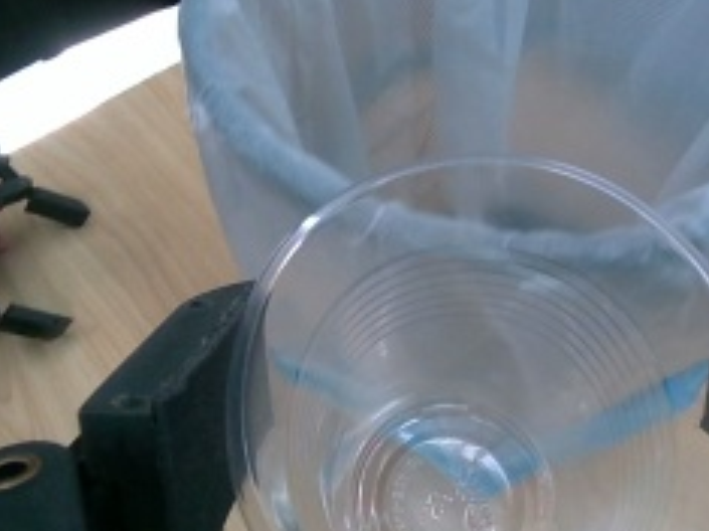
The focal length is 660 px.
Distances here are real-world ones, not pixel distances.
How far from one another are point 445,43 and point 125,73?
3.400 ft

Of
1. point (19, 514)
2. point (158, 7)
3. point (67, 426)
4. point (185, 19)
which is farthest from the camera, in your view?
point (158, 7)

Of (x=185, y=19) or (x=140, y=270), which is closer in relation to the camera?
(x=185, y=19)

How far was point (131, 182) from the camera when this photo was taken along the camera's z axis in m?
0.551

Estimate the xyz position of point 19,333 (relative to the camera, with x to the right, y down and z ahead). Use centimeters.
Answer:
(-21.7, 4.5, 45.4)

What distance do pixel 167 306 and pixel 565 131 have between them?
0.296m

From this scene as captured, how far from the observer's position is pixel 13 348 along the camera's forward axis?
481 mm

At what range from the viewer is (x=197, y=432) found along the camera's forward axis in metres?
0.078

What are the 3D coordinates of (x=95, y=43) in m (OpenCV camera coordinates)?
(-0.479, -0.414, 1.299)

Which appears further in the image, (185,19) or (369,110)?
(369,110)

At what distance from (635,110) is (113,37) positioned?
3.919 ft

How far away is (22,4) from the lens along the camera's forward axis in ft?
4.088

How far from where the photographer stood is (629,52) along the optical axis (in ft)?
1.026

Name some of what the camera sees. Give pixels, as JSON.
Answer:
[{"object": "clear plastic cup", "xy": [496, 408]}]

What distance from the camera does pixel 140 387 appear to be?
0.073 metres

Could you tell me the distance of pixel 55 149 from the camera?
0.583 meters

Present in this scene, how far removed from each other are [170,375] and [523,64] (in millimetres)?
312

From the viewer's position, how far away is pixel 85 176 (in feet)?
1.841
